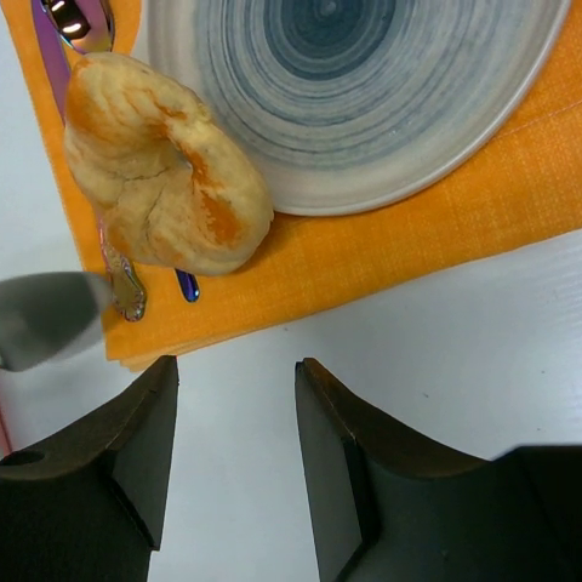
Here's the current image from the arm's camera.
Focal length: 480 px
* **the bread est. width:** 4.1 inches
